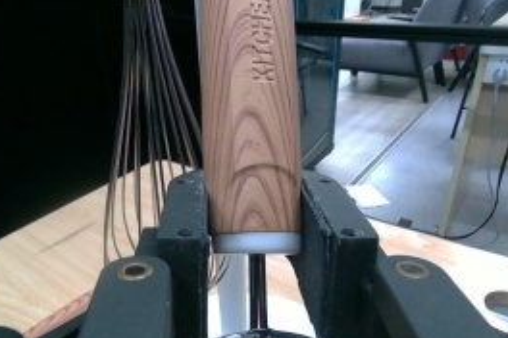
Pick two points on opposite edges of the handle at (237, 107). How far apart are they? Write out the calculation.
Real span ≈ 2.3 cm
Opposite edges: (203, 109), (299, 106)
Span in pixels = √((299 - 203)² + (109 - 106)²) = 96 px
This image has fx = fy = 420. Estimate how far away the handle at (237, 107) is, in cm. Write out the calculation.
Depth = focal length × real span / span in pixels = 420 × 2.3 / 96 = 10.1 cm
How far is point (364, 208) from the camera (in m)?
1.83
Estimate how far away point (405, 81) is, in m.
3.58
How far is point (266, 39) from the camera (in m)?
0.10
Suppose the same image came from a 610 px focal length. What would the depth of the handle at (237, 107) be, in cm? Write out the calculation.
Depth = focal length × real span / span in pixels = 610 × 2.3 / 96 = 14.6 cm
